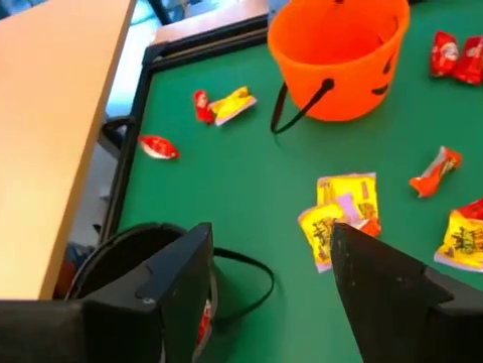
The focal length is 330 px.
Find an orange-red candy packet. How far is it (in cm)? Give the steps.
Pixel: (448, 160)
Edge pixels: (417, 192), (454, 152)
Apparent size = √((454 − 417)² + (192 − 152)²) = 54 px
Real size ≈ 6.8 cm
Distance = focal length × real size / apparent size = 330 × 6.8 / 54 = 41.6 cm
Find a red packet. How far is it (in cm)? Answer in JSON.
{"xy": [468, 71], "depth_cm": 45.6}
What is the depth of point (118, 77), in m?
0.768
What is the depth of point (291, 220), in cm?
45.3
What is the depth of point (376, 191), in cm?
43.2
